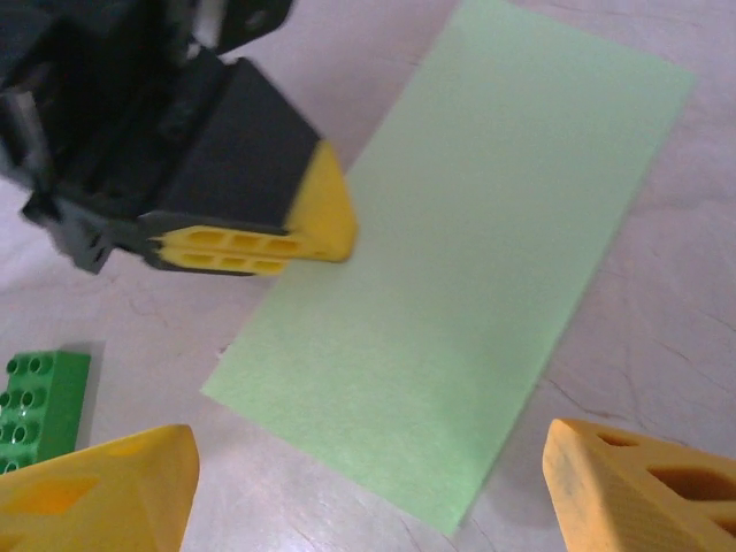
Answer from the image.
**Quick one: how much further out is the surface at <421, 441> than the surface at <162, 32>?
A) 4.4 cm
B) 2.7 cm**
A) 4.4 cm

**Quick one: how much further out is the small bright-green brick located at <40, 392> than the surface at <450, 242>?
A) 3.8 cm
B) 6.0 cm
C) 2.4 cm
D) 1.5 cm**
A) 3.8 cm

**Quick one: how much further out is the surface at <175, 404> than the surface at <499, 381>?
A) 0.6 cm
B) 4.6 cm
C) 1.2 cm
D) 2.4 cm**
B) 4.6 cm

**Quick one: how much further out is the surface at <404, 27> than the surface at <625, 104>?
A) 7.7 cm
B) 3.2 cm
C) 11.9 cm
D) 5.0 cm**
D) 5.0 cm

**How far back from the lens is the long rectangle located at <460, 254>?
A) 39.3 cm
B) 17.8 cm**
B) 17.8 cm

